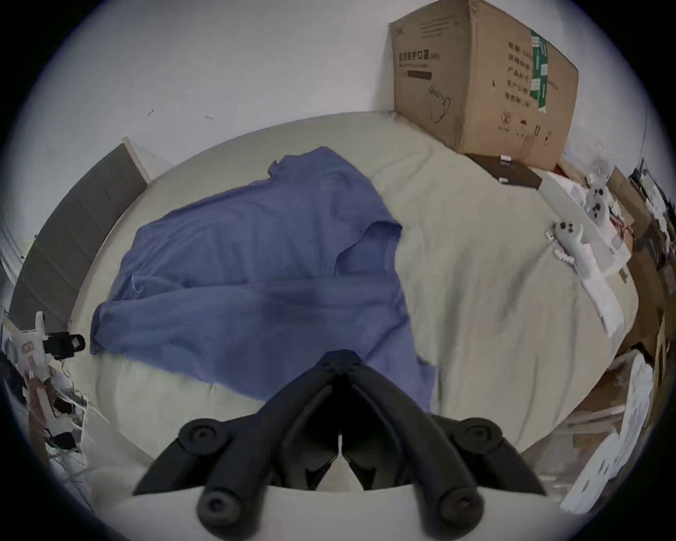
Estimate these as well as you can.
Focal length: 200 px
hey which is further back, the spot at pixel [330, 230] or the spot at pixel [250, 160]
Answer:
The spot at pixel [250, 160] is the more distant one.
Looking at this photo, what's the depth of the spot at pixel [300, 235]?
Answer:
Around 27.2 centimeters.
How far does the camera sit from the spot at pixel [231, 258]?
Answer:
Close to 26.2 centimeters.
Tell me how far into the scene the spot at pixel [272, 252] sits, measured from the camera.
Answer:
It's 25.8 centimeters away.
